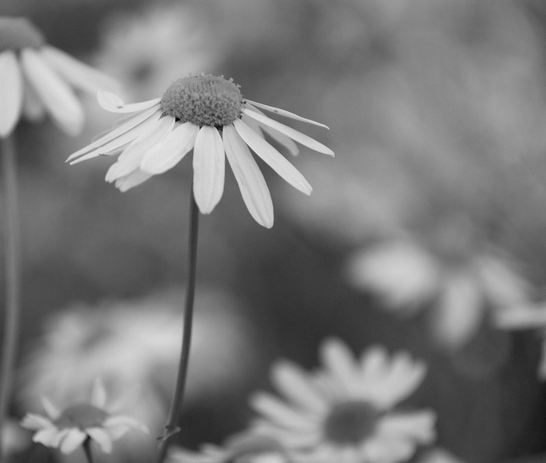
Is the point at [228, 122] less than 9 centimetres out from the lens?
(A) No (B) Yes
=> A
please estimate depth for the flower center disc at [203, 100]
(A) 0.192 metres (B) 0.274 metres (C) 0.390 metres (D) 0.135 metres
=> A
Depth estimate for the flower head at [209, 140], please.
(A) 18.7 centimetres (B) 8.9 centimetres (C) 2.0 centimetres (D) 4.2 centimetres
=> A
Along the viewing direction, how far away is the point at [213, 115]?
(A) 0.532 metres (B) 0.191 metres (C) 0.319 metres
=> B
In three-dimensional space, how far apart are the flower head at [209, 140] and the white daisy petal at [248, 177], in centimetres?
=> 0.8 centimetres
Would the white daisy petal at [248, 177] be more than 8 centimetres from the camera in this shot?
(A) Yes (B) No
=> A
